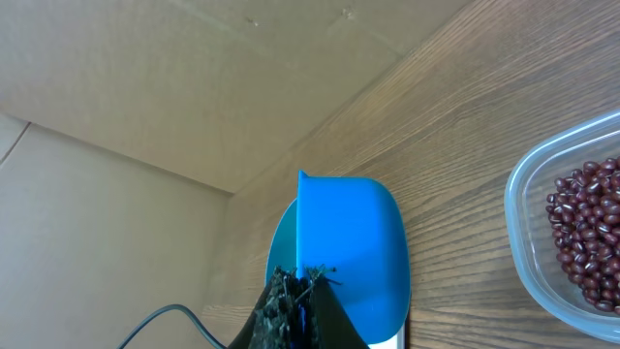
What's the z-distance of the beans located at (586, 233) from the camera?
~18.9cm.
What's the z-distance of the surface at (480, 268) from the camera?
~28.3cm.
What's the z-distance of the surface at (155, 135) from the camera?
~80.2cm.
